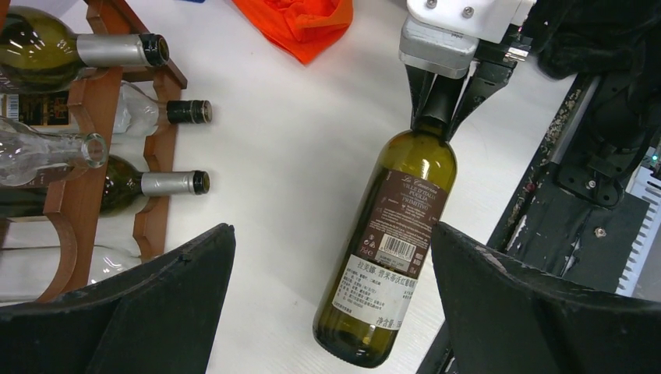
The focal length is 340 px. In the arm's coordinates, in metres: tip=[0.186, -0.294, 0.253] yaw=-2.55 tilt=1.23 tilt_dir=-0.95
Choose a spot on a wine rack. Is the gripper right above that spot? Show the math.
Wine rack: pixel (72, 206)
Where the gripper would land: (346, 267)
Gap right in the image ≈ -0.220 m
Gap up in the image ≈ 0.045 m
Image right, in the arm's axes = (cos(yaw), sin(yaw)) = (cos(-2.55), sin(-2.55)) = (-0.830, -0.558)
Image up, in the arm's axes = (-sin(yaw), cos(yaw)) = (0.558, -0.830)
Move = gap right · image right + gap up · image up = -0.220 · (-0.830, -0.558) + 0.045 · (0.558, -0.830) = (0.208, 0.085) m
Target = tip + move = (0.186, -0.294) + (0.208, 0.085) = (0.394, -0.209) m
Distance to move = √(0.208² + 0.085²) = 0.225 m
Lined up (within 0.02 m)? 0.225 ≥ 0.02, so no
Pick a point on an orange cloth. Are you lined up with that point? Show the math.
Orange cloth: pixel (304, 25)
Where the gripper would land: (346, 267)
Gap right in the image ≈ -0.048 m
Gap up in the image ≈ 0.291 m
Image right, in the arm's axes = (cos(yaw), sin(yaw)) = (cos(-2.55), sin(-2.55)) = (-0.830, -0.558)
Image up, in the arm's axes = (-sin(yaw), cos(yaw)) = (0.558, -0.830)
Move = gap right · image right + gap up · image up = -0.048 · (-0.830, -0.558) + 0.291 · (0.558, -0.830) = (0.202, -0.215) m
Target = tip + move = (0.186, -0.294) + (0.202, -0.215) = (0.388, -0.509) m
Distance to move = √(0.202² + (-0.215)²) = 0.295 m
Lined up (within 0.02 m)? 0.295 ≥ 0.02, so no
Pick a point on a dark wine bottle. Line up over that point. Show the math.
Dark wine bottle: pixel (132, 185)
Where the gripper would land: (346, 267)
Gap right in the image ≈ -0.238 m
Gap up in the image ≈ 0.097 m
Image right, in the arm's axes = (cos(yaw), sin(yaw)) = (cos(-2.55), sin(-2.55)) = (-0.830, -0.558)
Image up, in the arm's axes = (-sin(yaw), cos(yaw)) = (0.558, -0.830)
Move = gap right · image right + gap up · image up = -0.238 · (-0.830, -0.558) + 0.097 · (0.558, -0.830) = (0.252, 0.052) m
Target = tip + move = (0.186, -0.294) + (0.252, 0.052) = (0.438, -0.242) m
Distance to move = √(0.252² + 0.052²) = 0.257 m
Lined up before the move (within 0.02 m)? 0.257 ≥ 0.02, so no
